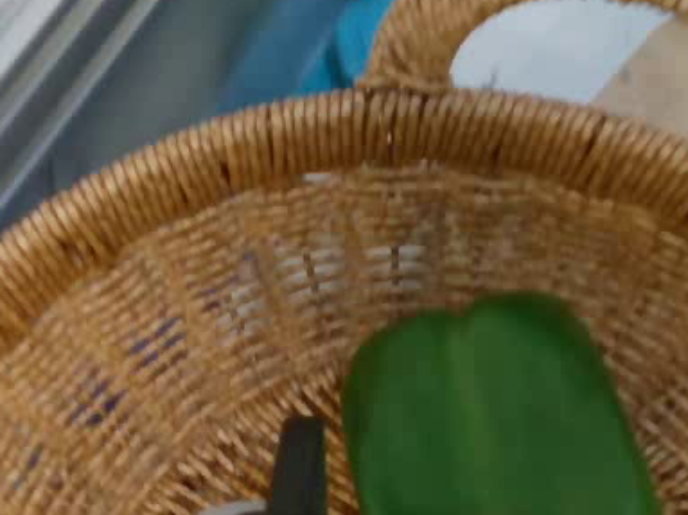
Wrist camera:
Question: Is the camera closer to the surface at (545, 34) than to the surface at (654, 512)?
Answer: no

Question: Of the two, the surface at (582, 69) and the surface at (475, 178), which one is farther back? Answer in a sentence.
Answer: The surface at (582, 69) lies farther out.

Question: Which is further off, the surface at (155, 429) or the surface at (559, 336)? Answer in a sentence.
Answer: The surface at (155, 429) is deeper.

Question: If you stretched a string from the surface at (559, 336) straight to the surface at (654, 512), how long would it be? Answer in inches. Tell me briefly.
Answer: Approximately 1.7 in.

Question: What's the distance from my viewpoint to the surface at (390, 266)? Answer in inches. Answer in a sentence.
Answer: That's 11.4 in.

